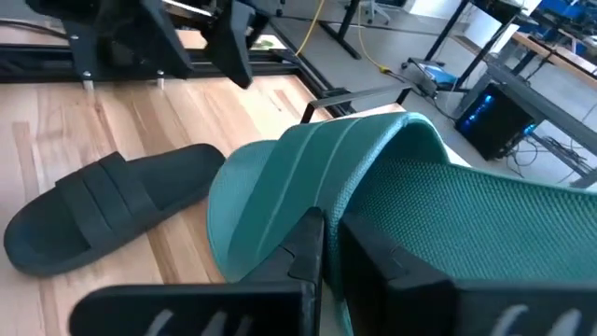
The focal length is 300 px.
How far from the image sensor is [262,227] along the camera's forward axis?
0.416ft

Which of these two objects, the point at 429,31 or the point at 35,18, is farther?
the point at 429,31

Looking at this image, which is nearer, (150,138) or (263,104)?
(150,138)

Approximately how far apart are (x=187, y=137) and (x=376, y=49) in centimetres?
338.3

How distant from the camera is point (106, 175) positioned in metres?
0.326

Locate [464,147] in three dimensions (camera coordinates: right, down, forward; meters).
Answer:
(1.398, -0.180, 2.635)

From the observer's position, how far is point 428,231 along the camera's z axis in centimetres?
13.9

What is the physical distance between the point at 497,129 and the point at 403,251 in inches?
116.14

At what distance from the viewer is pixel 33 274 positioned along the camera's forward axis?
28.3cm

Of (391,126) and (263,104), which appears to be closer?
(391,126)

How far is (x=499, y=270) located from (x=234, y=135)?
18.04 inches

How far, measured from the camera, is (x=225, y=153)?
0.484 metres

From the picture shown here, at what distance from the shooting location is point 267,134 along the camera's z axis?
554mm

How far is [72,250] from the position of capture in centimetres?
29.5

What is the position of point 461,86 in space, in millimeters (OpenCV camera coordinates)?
(1663, -872, 3185)

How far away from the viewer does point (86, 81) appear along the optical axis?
1.556 ft

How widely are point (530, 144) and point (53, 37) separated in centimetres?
331.4
